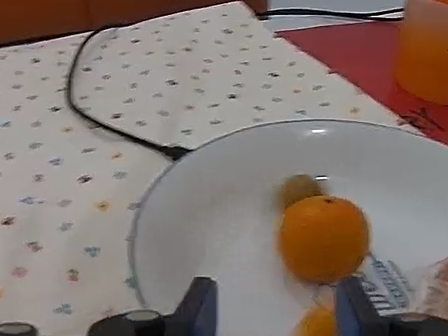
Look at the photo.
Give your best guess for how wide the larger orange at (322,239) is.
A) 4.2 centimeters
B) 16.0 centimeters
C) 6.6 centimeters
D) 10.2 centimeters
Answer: A
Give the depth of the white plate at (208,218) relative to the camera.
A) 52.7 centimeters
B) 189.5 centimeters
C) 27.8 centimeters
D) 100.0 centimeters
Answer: C
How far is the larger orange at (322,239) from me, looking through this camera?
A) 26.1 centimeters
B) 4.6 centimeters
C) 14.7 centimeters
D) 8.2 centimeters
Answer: A
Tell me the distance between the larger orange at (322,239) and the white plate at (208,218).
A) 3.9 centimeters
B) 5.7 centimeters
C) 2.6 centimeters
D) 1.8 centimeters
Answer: B
